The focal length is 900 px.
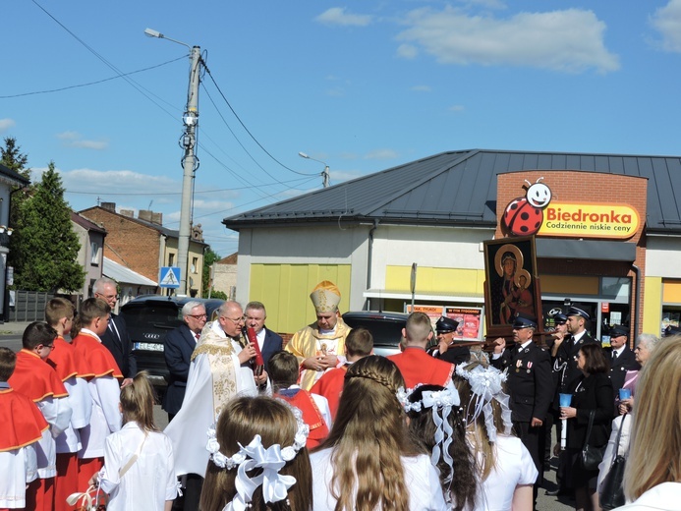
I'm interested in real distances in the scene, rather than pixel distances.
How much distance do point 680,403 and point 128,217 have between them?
7286cm

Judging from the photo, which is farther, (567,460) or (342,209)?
(342,209)

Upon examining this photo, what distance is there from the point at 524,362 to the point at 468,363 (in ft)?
18.0

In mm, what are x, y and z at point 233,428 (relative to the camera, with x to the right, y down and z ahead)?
(-352, 570, 2953)

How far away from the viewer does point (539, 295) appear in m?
12.5

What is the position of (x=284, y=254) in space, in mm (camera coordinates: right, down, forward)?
(-1759, -46, 28219)

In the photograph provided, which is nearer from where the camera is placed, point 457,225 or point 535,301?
point 535,301

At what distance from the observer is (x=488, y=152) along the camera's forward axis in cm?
3123

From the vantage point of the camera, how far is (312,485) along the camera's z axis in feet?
10.00

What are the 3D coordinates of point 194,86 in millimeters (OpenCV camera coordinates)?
(-3827, -4405, 23484)

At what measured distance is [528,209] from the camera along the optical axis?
24.6 m

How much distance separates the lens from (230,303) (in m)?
7.75

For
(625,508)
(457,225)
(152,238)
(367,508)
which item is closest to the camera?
(625,508)

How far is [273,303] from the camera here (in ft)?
92.6

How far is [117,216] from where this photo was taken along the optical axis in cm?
7212

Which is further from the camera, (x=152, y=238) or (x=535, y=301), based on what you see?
(x=152, y=238)

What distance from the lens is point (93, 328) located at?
8.21 m

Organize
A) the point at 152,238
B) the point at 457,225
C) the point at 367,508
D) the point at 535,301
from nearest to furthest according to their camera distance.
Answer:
the point at 367,508, the point at 535,301, the point at 457,225, the point at 152,238

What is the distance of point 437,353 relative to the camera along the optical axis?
445 inches

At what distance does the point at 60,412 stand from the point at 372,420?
4.31 m

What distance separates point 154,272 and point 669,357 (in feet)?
235

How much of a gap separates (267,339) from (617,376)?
13.9 ft

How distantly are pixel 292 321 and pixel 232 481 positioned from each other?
2496 cm
